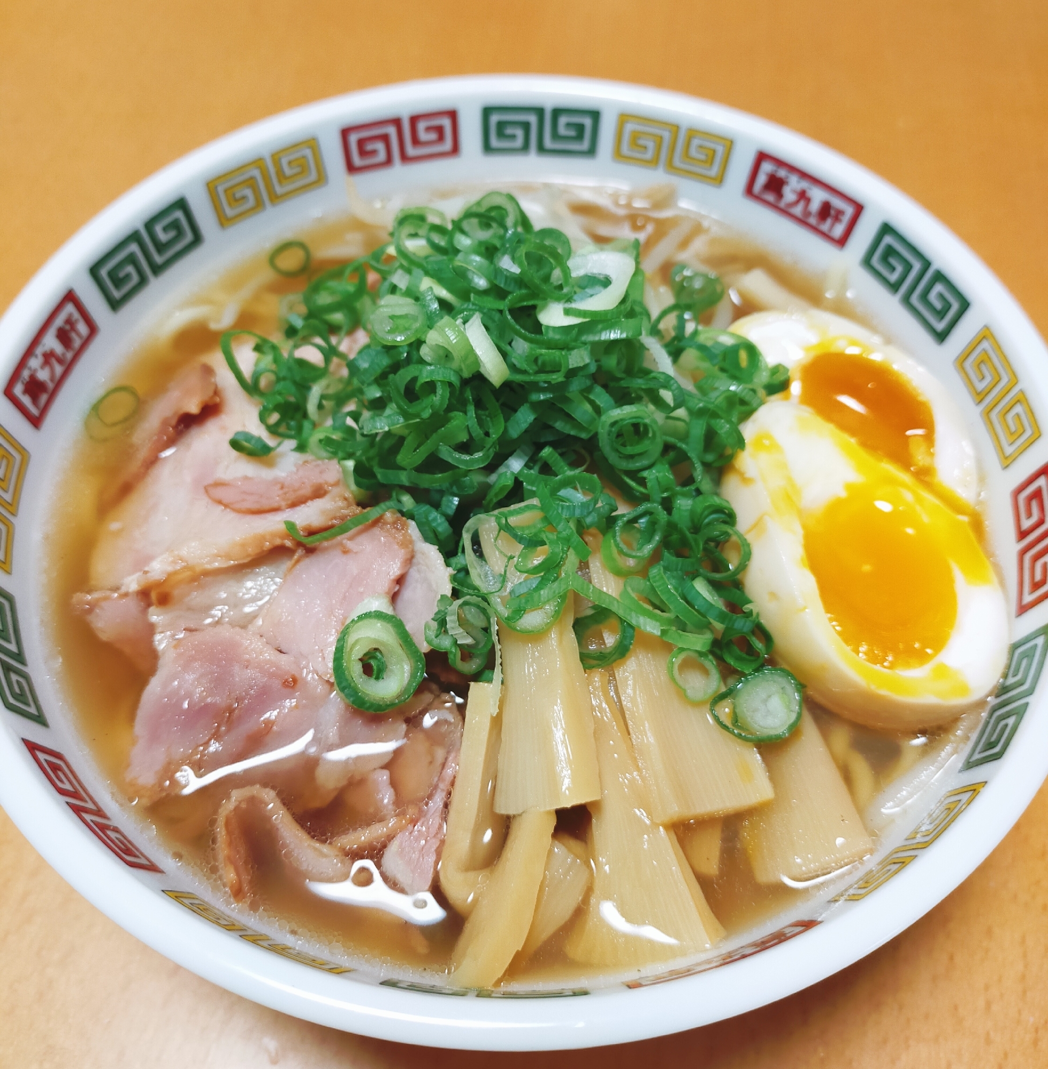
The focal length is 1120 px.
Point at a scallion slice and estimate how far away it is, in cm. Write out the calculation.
Pixel: (381, 659)
Opposite edges: (372, 609), (382, 712)
Span in the image = sqrt((382 - 372)^2 + (712 - 609)^2) = 103 px
Physical span: about 1.7 cm
Distance from the camera = focal length * physical span / span in the image = 1120 * 1.7 / 103 = 18.5 cm
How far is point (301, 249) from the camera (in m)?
0.249
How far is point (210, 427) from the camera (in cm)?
21.6
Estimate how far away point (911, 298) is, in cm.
22.3
